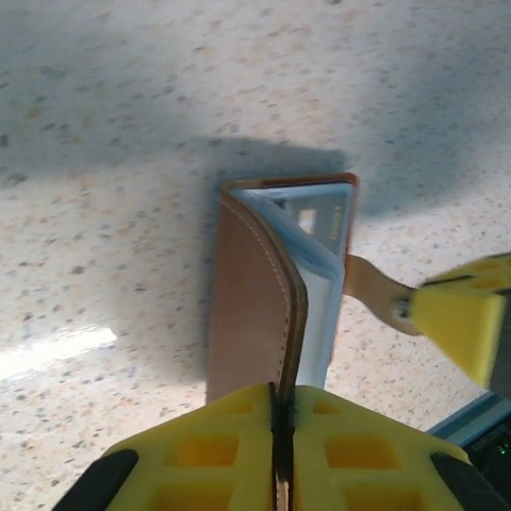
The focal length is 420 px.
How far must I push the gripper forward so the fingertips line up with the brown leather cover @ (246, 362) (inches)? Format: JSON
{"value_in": 1.2}

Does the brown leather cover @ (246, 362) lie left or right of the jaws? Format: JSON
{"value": "left"}

